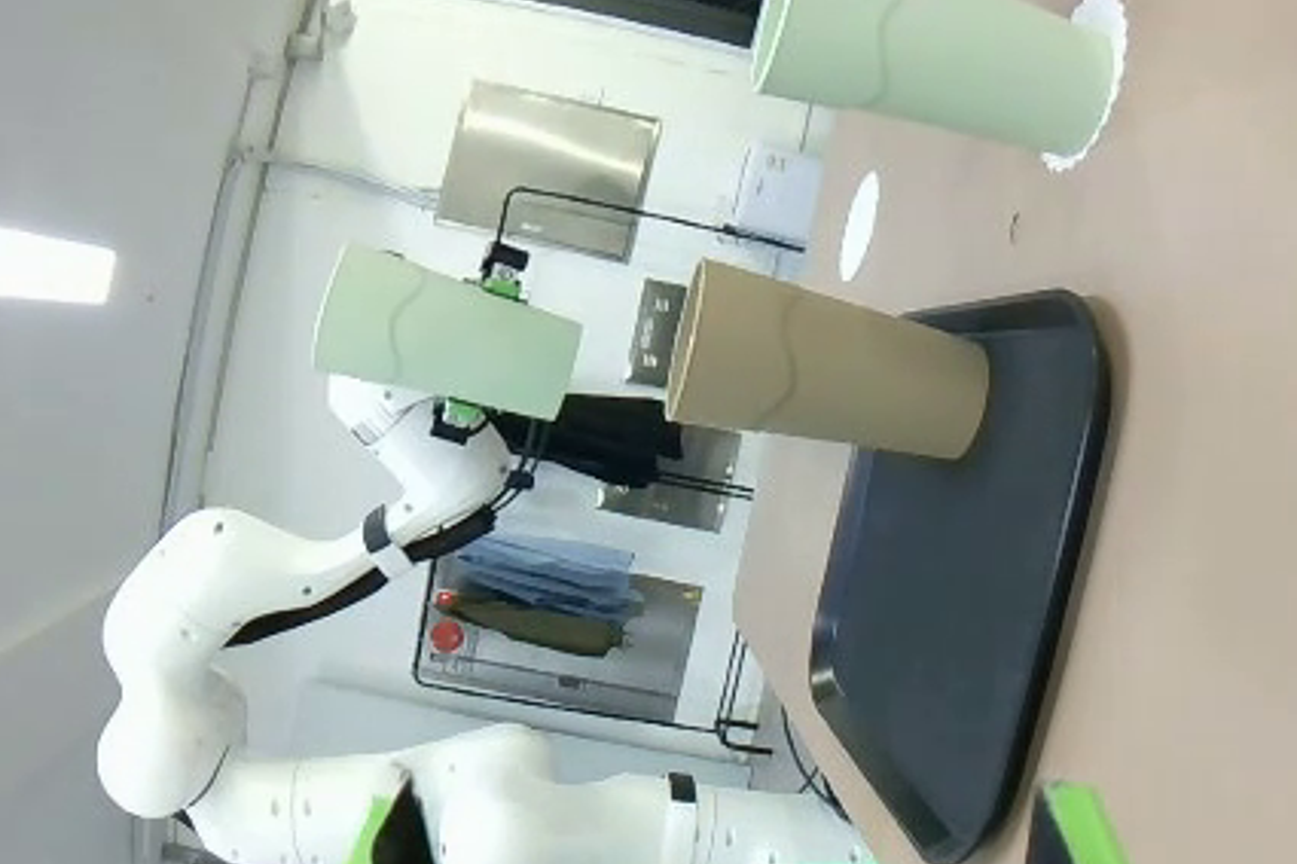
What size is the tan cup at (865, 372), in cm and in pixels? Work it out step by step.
Actual size ≈ 16.1 cm
Opposite edges: (675, 338), (985, 394)
Apparent size = √((985 - 675)² + (394 - 338)²) = 315 px
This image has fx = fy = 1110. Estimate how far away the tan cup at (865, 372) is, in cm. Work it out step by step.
Depth = focal length × actual size / apparent size = 1110 × 16.1 / 315 = 56.7 cm
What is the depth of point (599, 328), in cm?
430.2
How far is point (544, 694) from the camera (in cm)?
433.7
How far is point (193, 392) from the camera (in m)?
3.859
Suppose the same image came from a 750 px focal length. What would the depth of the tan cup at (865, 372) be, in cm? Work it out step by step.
Depth = focal length × actual size / apparent size = 750 × 16.1 / 315 = 38.3 cm
